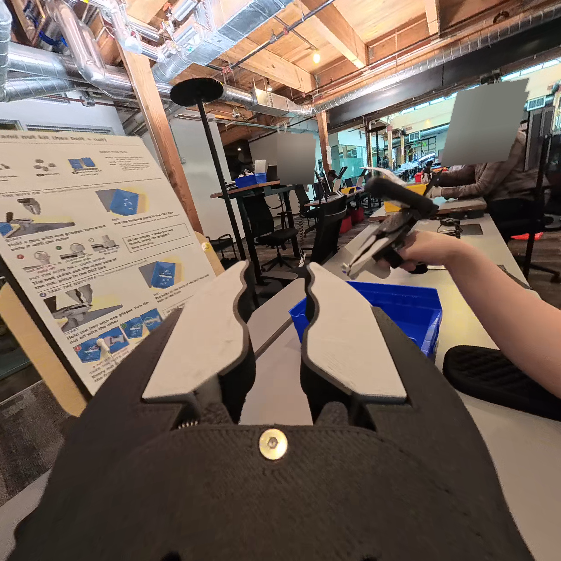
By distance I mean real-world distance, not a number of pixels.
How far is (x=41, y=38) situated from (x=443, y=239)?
4067mm

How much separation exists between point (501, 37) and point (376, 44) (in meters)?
2.088

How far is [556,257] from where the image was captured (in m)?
2.198

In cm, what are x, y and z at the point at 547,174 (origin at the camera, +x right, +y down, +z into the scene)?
(180.8, -71.8, 159.0)

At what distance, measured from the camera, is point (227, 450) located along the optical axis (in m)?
0.049

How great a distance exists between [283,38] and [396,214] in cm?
534.5

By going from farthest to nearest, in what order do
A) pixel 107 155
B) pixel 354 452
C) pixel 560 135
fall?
1. pixel 560 135
2. pixel 107 155
3. pixel 354 452

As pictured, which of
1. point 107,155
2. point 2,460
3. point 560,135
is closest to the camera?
point 107,155

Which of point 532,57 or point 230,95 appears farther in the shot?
point 532,57

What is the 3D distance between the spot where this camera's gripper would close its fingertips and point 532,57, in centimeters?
738.7

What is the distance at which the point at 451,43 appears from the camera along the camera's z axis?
413.2 centimetres

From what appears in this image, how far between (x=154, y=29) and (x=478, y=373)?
3.758m

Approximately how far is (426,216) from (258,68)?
16.691 ft

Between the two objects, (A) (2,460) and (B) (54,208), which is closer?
(B) (54,208)

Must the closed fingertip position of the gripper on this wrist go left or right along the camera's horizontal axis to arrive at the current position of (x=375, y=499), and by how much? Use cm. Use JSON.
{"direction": "right", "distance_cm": 1.8}

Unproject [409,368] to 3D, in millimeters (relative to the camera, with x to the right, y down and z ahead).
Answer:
(38, 26, 70)

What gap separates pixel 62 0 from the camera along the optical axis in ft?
6.949

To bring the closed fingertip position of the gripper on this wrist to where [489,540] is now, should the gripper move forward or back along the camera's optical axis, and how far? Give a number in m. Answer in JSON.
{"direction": "back", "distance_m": 0.104}

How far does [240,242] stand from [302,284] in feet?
4.411

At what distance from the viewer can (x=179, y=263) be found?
18.85 inches

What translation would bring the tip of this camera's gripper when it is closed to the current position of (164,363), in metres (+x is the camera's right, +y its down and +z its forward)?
(-0.035, 0.034, -0.072)

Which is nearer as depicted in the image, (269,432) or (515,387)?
(269,432)

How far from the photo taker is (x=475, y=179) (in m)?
1.867

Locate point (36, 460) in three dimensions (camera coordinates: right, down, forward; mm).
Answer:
(-1338, 988, 1293)

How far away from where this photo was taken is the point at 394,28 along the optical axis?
4.423 meters

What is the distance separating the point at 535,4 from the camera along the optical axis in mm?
3612

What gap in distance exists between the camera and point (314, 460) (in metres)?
0.048
